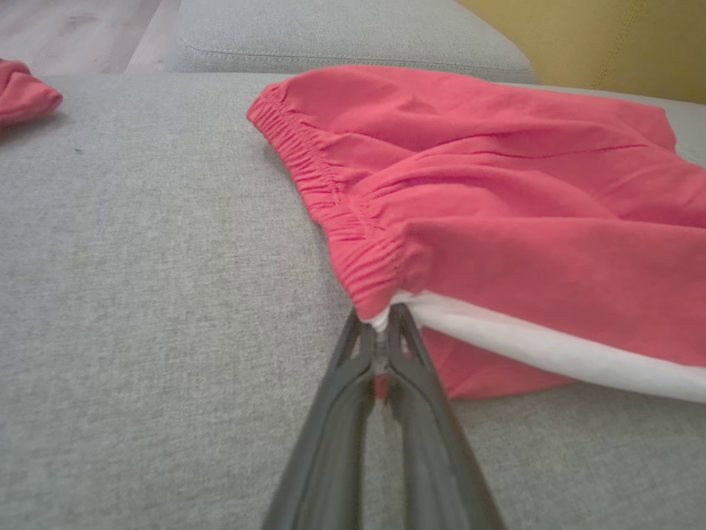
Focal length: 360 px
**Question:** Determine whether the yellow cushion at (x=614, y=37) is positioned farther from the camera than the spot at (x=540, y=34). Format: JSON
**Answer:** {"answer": false}

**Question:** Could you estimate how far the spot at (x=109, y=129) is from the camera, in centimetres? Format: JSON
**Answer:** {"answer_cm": 21.0}

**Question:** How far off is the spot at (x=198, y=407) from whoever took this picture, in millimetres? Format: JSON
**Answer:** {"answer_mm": 109}

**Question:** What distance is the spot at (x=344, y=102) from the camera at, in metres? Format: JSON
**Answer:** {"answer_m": 0.193}

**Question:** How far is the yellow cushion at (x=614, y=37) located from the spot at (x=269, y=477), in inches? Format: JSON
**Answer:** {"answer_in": 26.9}

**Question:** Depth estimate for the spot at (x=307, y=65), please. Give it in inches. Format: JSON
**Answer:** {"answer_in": 18.3}

